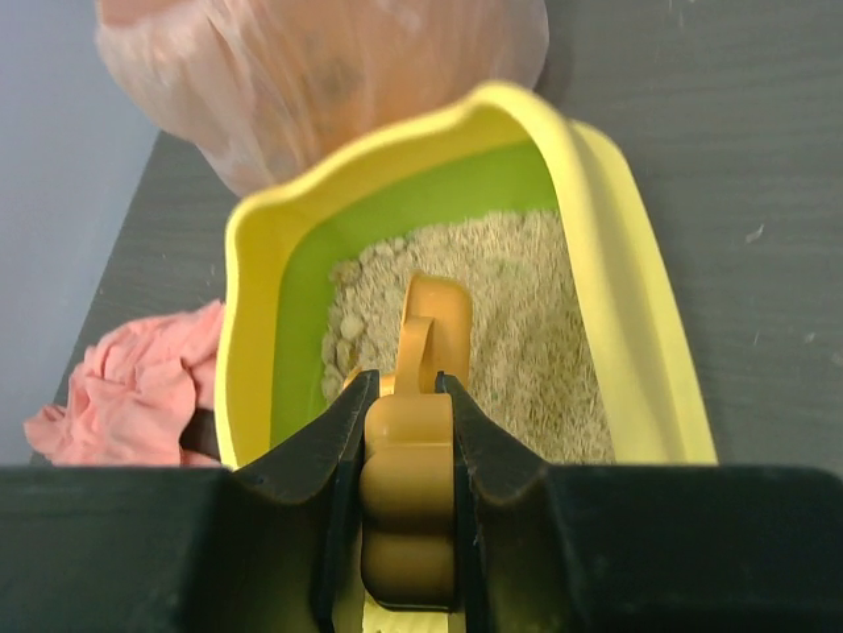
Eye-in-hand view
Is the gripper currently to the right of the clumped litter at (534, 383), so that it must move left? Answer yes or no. No
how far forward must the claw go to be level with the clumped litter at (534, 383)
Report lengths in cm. About 11.5 centimeters
